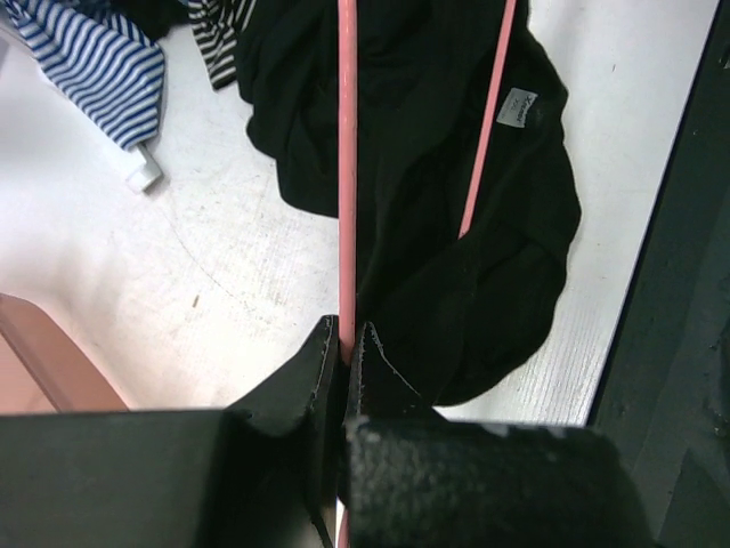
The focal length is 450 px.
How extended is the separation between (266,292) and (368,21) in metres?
0.243

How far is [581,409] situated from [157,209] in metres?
0.418

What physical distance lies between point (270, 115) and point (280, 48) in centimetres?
5.4

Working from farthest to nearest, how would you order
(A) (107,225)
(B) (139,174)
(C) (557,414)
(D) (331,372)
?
(A) (107,225)
(B) (139,174)
(C) (557,414)
(D) (331,372)

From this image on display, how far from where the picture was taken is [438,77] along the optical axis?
365 millimetres

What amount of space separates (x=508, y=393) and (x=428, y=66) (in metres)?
0.272

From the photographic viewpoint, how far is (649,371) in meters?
0.322

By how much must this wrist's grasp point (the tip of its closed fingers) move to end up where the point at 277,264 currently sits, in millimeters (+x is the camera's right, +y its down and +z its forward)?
(-72, -30, 256)

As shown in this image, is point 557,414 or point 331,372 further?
point 557,414

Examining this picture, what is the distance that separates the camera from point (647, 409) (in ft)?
1.047

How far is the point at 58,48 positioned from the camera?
43.3 centimetres

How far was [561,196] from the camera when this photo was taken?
0.335 m

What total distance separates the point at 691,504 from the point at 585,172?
0.247 metres

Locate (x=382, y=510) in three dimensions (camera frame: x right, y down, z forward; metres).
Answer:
(0.001, 0.015, 0.029)

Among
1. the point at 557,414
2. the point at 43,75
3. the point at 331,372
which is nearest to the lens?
the point at 331,372

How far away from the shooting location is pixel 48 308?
1.529ft

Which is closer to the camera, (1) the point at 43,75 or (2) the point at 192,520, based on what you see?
(2) the point at 192,520

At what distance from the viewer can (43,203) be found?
48.4 centimetres

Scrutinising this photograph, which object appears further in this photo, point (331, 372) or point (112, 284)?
point (112, 284)

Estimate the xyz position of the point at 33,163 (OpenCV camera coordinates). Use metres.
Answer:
(-0.367, -0.128, 0.494)

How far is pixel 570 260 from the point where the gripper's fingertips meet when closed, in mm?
257

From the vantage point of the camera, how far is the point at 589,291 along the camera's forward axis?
1.109 ft

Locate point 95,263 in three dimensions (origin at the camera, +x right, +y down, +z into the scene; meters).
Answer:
(-0.275, -0.016, 0.457)

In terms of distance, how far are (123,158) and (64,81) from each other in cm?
9.7

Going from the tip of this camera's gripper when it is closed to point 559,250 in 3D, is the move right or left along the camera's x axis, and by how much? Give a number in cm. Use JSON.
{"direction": "right", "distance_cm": 15.1}

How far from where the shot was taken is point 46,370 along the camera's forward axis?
34.6cm

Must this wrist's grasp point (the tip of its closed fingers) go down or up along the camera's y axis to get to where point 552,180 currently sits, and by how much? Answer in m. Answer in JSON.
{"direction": "up", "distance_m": 0.090}
